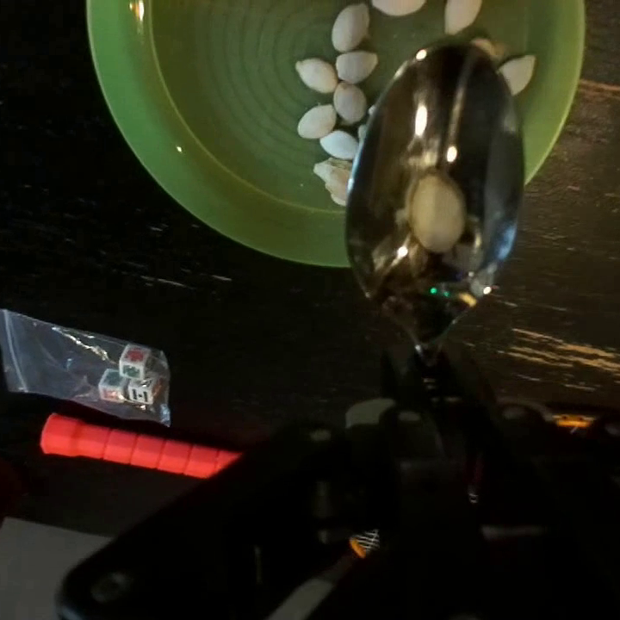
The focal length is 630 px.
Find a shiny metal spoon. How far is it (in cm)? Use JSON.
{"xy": [438, 166], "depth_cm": 13.9}
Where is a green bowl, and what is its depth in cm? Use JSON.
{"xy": [209, 97], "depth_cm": 27.1}
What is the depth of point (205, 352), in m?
0.395
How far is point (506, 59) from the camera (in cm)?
24.3
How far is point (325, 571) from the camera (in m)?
0.125
